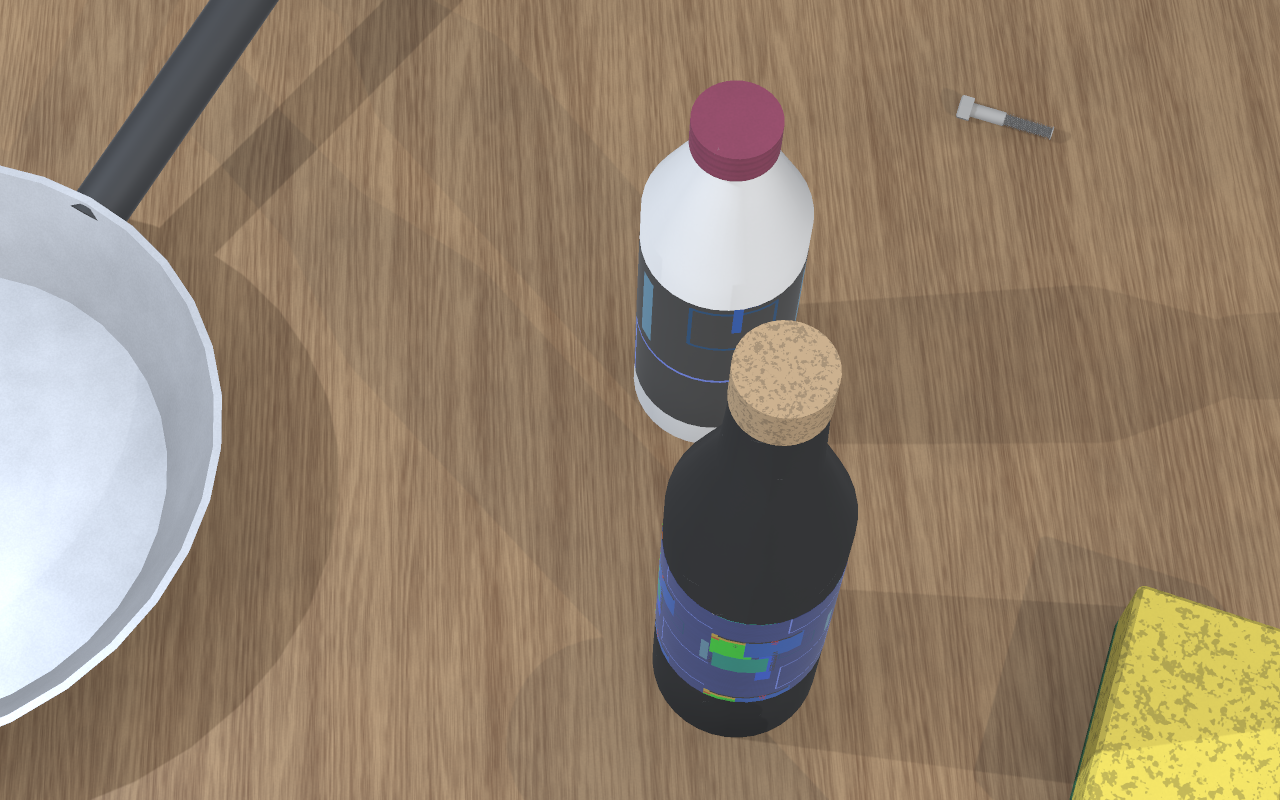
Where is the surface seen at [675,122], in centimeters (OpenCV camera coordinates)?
(1.5, -11.6, 88.6)

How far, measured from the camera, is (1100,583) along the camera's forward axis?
0.797 m

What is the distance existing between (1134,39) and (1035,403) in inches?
7.24

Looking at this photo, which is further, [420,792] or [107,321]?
[107,321]

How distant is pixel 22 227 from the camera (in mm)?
826

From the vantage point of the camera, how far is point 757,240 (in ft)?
2.295

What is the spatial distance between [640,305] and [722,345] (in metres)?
0.037

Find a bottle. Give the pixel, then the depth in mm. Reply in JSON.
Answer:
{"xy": [716, 254], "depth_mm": 701}

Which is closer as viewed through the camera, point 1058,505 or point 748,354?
point 748,354

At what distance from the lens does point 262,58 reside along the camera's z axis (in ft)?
2.938

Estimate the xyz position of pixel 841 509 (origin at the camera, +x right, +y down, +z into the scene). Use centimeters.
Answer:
(6.1, 3.3, 63.9)

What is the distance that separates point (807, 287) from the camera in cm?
85.1

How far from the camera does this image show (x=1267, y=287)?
33.71 inches

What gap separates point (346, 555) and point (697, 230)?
0.197 metres

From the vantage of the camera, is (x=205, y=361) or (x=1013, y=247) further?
(x=1013, y=247)

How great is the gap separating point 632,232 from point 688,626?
22.4cm

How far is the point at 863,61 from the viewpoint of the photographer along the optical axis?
90.2 cm

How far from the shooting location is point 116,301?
0.822 m
